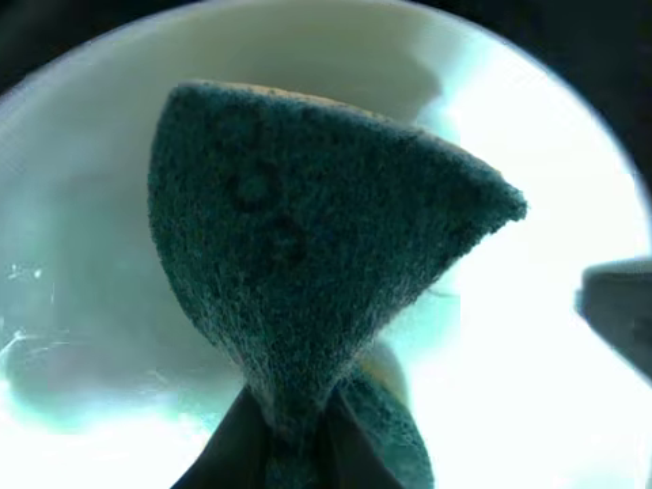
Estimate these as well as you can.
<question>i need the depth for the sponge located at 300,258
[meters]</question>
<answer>0.075</answer>
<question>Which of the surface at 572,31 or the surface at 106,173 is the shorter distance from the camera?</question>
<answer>surface at 106,173</answer>
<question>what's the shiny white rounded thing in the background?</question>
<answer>It looks like a white plate or bowl.</answer>
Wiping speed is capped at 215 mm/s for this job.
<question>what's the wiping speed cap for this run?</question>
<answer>The wiping speed cap is 215 mm/s.</answer>
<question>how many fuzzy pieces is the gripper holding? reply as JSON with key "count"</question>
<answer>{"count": 1}</answer>
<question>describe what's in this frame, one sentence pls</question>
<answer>A close-up of a dark green, fuzzy piece of sponge or cloth pinched in a dark gripper, over a shiny white rounded surface that looks like a plate or bowl.</answer>
